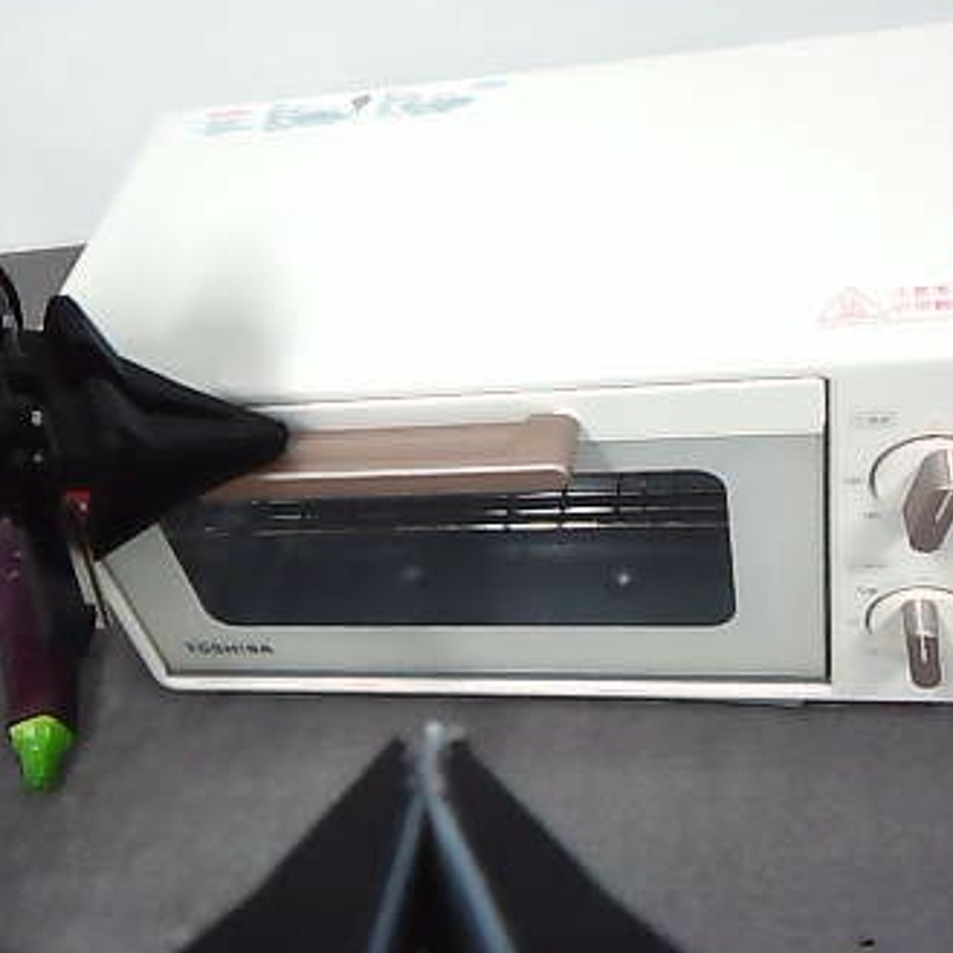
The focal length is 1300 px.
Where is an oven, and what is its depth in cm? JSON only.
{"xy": [647, 230], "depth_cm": 47.0}
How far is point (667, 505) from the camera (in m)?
0.462
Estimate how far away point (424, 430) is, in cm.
44.2
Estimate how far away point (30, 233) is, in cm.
93.5
